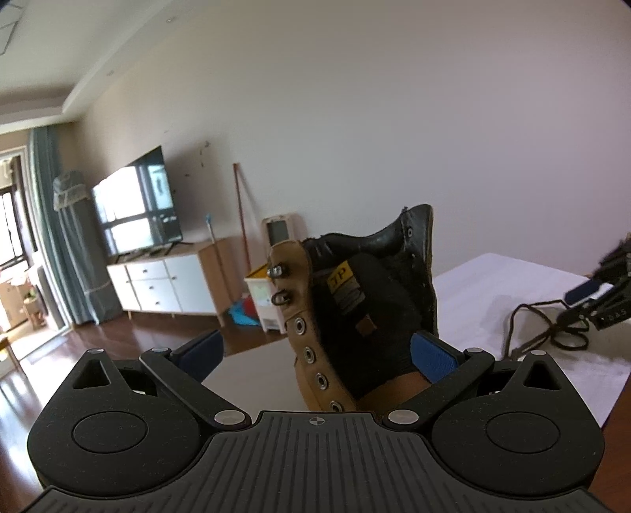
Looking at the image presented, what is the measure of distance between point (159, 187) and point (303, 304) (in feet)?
7.281

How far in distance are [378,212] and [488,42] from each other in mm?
1264

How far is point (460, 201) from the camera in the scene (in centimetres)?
151.6

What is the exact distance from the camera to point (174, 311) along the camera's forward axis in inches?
86.86

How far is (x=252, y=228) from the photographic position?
6.732ft

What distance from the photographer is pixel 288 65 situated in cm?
156.1

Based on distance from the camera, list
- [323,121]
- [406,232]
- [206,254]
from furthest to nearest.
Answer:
[206,254] > [323,121] > [406,232]

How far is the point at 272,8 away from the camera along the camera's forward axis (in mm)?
1421

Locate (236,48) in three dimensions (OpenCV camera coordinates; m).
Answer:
(-0.547, -1.460, 1.613)

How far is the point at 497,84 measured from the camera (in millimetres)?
1192

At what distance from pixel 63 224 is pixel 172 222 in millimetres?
1709

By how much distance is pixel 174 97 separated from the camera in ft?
6.277

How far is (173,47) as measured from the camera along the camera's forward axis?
68.80 inches

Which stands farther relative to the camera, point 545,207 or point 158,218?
point 158,218

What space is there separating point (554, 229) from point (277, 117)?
1.853 metres

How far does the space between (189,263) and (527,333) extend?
6.618ft

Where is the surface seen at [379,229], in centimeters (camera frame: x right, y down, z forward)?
(37.7, -18.6, 174.5)

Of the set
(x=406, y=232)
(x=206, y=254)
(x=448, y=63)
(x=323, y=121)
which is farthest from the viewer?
(x=206, y=254)

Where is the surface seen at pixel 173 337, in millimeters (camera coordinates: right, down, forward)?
(-1135, 614, 2121)

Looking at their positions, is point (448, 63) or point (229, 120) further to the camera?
point (229, 120)

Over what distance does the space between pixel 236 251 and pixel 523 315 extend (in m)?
2.033

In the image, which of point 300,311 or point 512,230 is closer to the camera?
point 300,311

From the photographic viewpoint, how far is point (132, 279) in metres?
2.315
